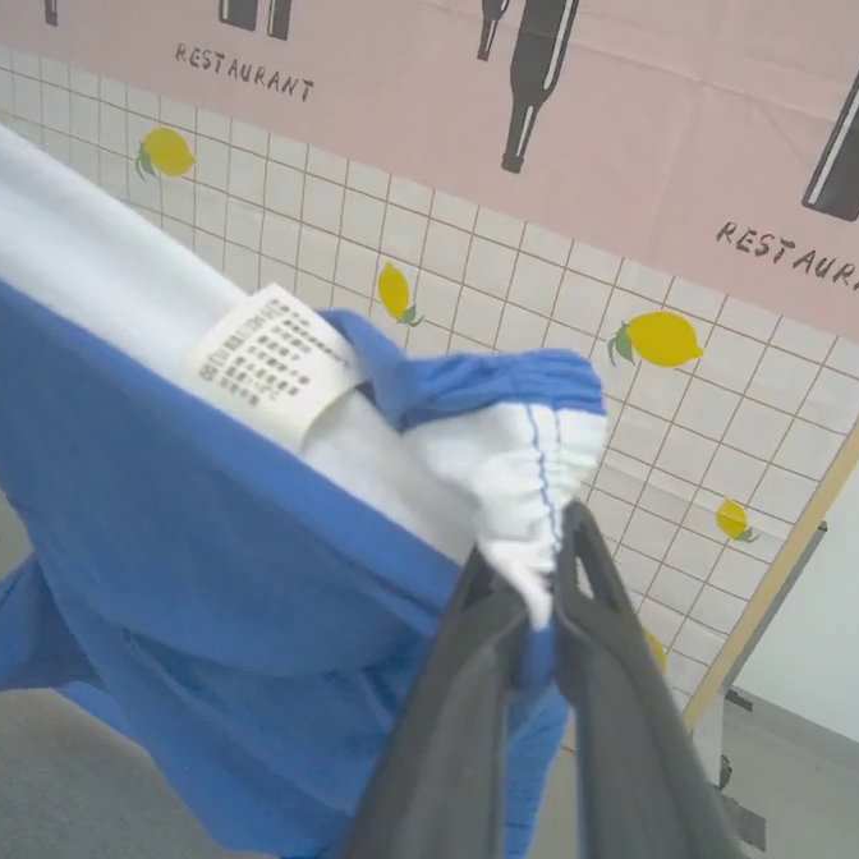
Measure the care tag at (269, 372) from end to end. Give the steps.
True size ~ 2.4 cm
Edge pixels: (232, 414), (320, 317)
Size in pixels = sqrt((320 - 232)**2 + (414 - 317)**2) = 131 px
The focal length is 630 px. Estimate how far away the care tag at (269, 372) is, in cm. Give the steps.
Depth = focal length * true size / size in pixels = 630 * 2.4 / 131 = 11.5 cm
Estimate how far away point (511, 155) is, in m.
0.579
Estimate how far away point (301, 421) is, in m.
0.115
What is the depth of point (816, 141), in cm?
49.4
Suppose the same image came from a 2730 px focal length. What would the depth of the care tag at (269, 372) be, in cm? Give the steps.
Depth = focal length * true size / size in pixels = 2730 * 2.4 / 131 = 50.0 cm
